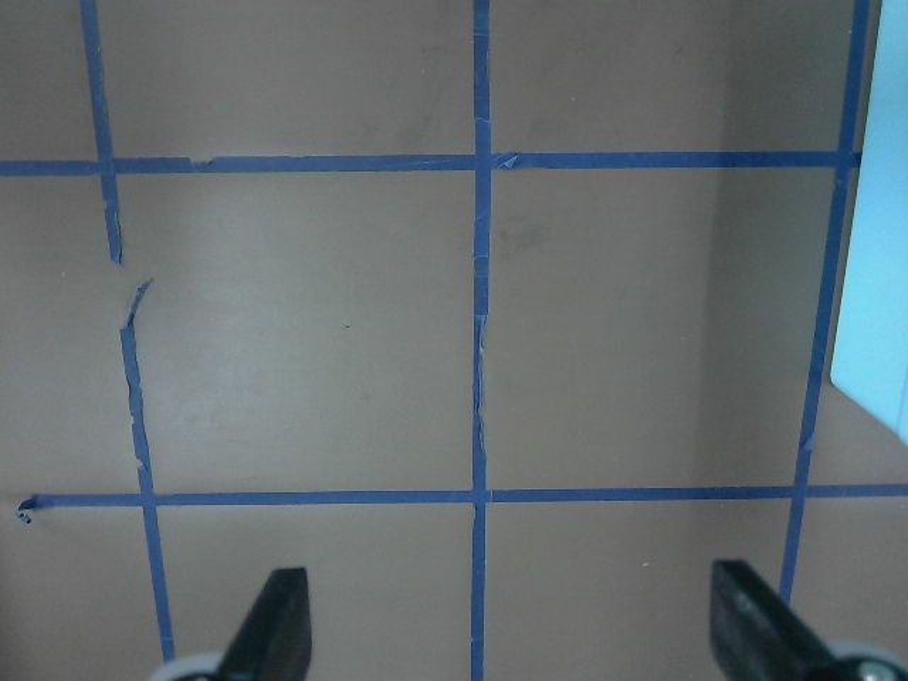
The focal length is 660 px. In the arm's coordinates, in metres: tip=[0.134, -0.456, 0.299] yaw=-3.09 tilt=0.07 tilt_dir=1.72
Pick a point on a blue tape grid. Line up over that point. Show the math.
Blue tape grid: at (843, 159)
Spot straight below the gripper: (471, 343)
Gap right in the image ≈ 0.246 m
Gap up in the image ≈ 0.118 m
Image right, in the arm's axes = (cos(yaw), sin(yaw)) = (cos(-3.09), sin(-3.09)) = (-0.999, -0.052)
Image up, in the arm's axes = (-sin(yaw), cos(yaw)) = (0.052, -0.999)
Move = gap right * image right + gap up * image up = 0.246 * (-0.999, -0.052) + 0.118 * (0.052, -0.999) = (-0.240, -0.131) m
Target = tip + move = (0.134, -0.456) + (-0.240, -0.131) = (-0.106, -0.587) m
Length of the move = sqrt((-0.240)^2 + (-0.131)^2) = 0.273 m
Lined up already (within 0.02 m)? 0.273 >= 0.02, so no
